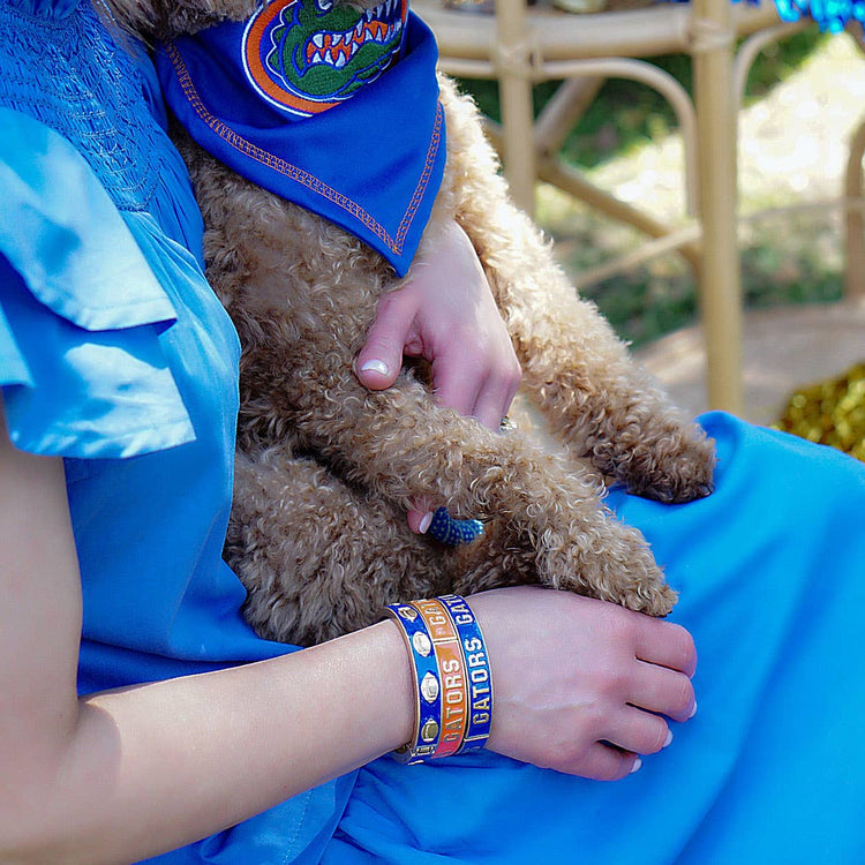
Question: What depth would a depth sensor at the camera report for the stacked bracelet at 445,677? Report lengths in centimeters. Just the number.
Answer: 60.7

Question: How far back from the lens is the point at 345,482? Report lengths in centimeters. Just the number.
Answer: 73.2

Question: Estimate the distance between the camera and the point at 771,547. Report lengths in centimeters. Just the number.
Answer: 68.4

